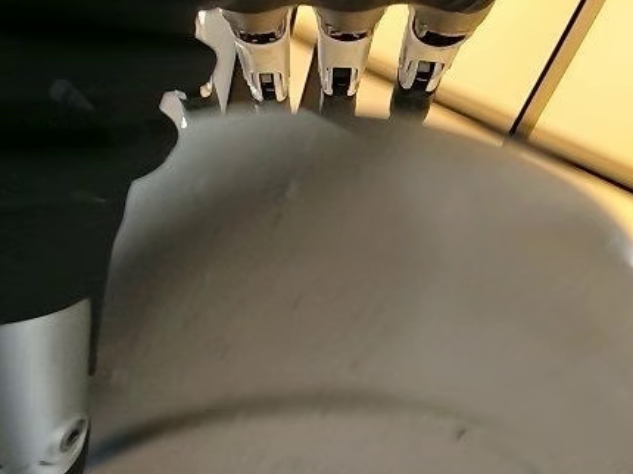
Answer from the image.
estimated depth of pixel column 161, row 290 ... 9 cm.
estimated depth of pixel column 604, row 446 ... 13 cm.
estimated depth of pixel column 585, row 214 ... 10 cm.
